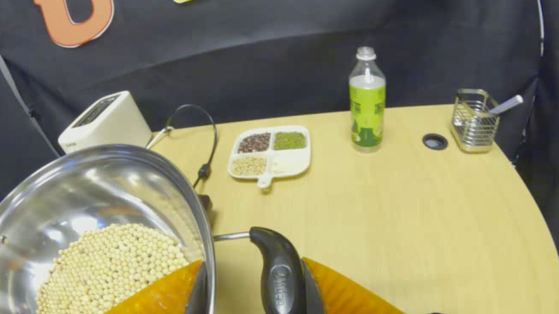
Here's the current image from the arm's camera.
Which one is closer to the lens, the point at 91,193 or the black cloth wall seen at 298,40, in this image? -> the point at 91,193
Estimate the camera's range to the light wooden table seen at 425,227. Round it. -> 35 centimeters
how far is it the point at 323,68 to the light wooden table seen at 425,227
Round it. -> 51 centimeters
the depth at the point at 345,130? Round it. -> 58 centimeters
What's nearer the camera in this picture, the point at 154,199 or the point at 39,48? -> the point at 154,199
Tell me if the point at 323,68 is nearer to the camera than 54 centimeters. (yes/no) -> no
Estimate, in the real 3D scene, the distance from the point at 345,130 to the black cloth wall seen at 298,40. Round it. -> 29 centimeters
